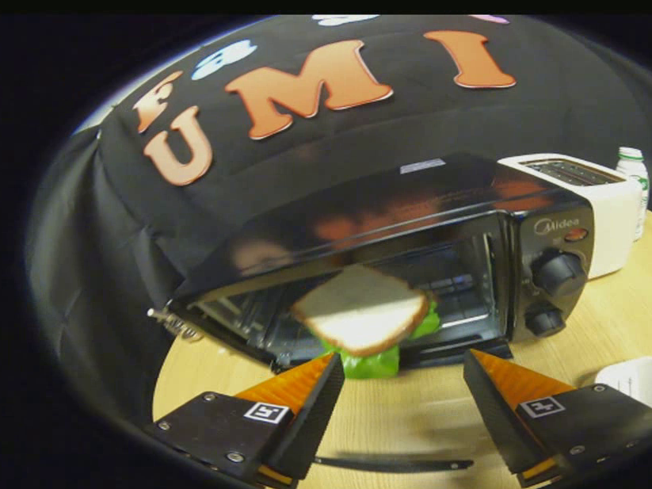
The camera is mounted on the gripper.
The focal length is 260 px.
### The spot at pixel (474, 147) vs the white slot toaster located at (600, 210): is the first one nearer the camera? (yes/no)
No.

### how far between the spot at pixel (402, 90) and the black toaster oven located at (434, 210)
Measure in inches. Digits only.
17.5

### whats closer to the camera the black toaster oven located at (434, 210) or the spot at pixel (512, 438)
spot at pixel (512, 438)

